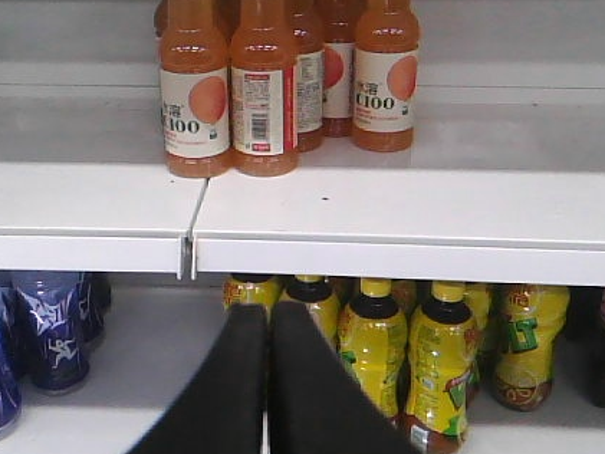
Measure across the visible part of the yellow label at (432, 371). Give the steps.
Physical size ≈ 5.3 cm
Edge pixels: (411, 369), (467, 376)
Size in the image = √((467 - 411)² + (376 - 369)²) = 56 px
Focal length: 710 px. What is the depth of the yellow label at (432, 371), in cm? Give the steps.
Distance = focal length × physical size / size in the image = 710 × 5.3 / 56 = 67.2 cm
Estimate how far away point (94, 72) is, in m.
0.882
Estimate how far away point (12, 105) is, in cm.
86.4
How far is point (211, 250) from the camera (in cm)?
58.2
